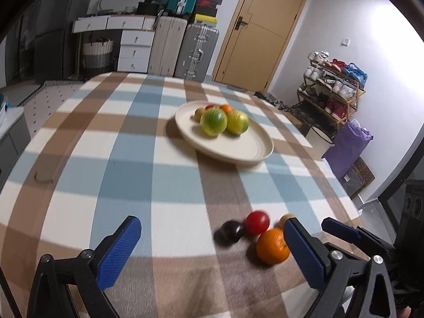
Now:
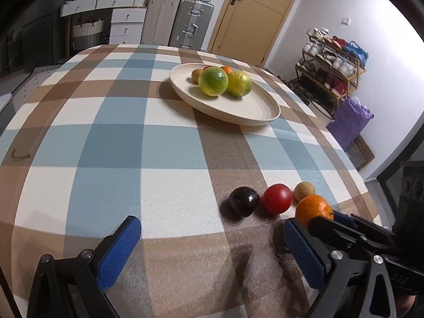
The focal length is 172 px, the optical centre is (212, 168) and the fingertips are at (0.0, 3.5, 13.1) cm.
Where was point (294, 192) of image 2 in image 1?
[279, 222]
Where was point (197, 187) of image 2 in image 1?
[195, 219]
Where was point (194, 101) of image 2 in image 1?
[195, 143]
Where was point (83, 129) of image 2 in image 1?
[100, 163]
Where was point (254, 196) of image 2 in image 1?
[241, 227]
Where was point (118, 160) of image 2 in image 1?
[132, 194]
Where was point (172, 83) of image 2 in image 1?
[176, 124]
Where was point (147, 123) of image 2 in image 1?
[155, 162]
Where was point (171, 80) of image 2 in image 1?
[176, 120]
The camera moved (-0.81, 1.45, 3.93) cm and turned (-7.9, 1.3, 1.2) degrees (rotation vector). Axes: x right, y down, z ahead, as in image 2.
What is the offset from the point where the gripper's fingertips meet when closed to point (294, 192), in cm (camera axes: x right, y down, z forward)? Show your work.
In image 1: (279, 222)
Lens distortion: small
Corrected for the turn = (279, 222) rotated by (7.9, -1.3, -1.2) degrees = (273, 195)
Disparity in x = 273 - 294 = -21 px
Pixels from centre = 273 - 212 = 61 px
Depth = (focal length · move right - pixels from centre · move ahead) / disparity = (172 · (-0.81) - 61 · 3.93) / (-21) = (-139.32 - 239.73) / (-21) = -379.05 / (-21) = 18.1 cm
Right of the camera ≈ 9.6 cm
Down from the camera ≈ 2.8 cm
From the fingertips = (right, down, depth) - fingertips = (9.6, 2.8, 18.1) - (0.0, 3.5, 13.1) = (9.6, -0.7, 5.0) cm
Would the fingertips close on that exact spot? no
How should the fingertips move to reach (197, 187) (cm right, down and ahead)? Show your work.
In image 1: (195, 219)
Lens distortion: small
Corrected for the turn = (195, 219) rotated by (7.9, -1.3, -1.2) degrees = (192, 195)
Disparity in y = 195 - 187 = 8 px, too small to triangulate
Depth by eye ≈ 15.5 cm
Right of the camera = (x - centre x) · depth / focal length = (197 - 212) · 15.5 / 172 = -1.4 cm
Down from the camera = (y - centre y) · depth / focal length = (187 - 168) · 15.5 / 172 = 1.7 cm
From the fingertips = (right, down, depth) - fingertips = (-1.4, 1.7, 15.5) - (0.0, 3.5, 13.1) = (-1.4, -1.8, 2.4) cm
Would the fingertips close on that exact spot? no
